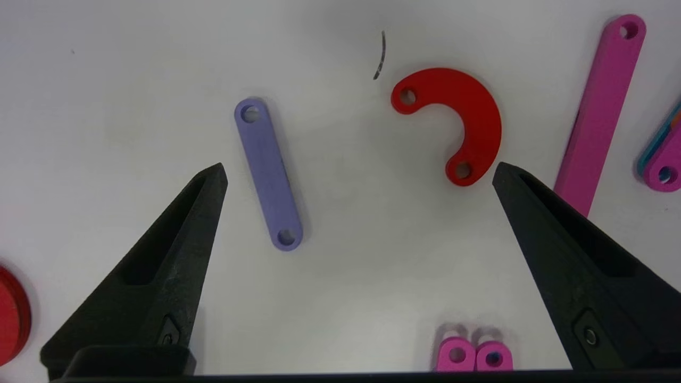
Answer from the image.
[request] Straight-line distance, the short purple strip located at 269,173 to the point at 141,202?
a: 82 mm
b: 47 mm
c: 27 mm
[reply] a
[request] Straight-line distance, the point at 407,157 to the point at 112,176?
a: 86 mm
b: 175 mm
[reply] b
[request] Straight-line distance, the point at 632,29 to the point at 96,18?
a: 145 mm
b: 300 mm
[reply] b
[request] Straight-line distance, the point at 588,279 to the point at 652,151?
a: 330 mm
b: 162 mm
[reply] b
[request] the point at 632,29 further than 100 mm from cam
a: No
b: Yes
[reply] b
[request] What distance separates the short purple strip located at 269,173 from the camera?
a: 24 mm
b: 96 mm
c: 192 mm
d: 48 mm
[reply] c
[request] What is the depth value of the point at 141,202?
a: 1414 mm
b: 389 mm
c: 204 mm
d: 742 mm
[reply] c
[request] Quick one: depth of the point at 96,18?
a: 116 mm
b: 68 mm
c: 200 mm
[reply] c
